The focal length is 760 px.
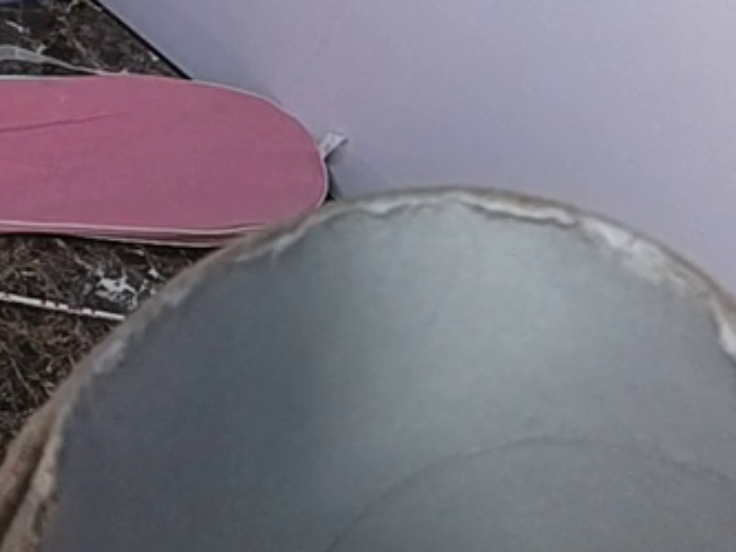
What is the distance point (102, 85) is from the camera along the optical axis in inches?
25.39

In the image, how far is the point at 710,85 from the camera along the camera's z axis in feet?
1.68

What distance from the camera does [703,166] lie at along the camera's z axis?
53.3 cm

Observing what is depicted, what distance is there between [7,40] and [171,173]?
251 millimetres

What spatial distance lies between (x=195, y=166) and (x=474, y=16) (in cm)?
26.2

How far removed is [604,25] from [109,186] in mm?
400

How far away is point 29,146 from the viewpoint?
56.3 cm

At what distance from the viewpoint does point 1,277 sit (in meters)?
0.47

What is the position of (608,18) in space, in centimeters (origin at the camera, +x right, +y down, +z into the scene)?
(18.0, -19.9, 53.7)

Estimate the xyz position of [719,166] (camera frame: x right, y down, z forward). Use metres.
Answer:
(0.264, -0.086, 0.526)

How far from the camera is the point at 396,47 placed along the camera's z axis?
64.4cm

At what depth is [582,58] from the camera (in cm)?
55.9

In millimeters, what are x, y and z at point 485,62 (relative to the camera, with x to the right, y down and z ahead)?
(95, -177, 606)

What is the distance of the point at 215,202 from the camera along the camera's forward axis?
599 millimetres

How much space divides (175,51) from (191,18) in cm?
4.5

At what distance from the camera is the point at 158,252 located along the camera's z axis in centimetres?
54.9

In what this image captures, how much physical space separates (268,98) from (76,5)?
265 mm
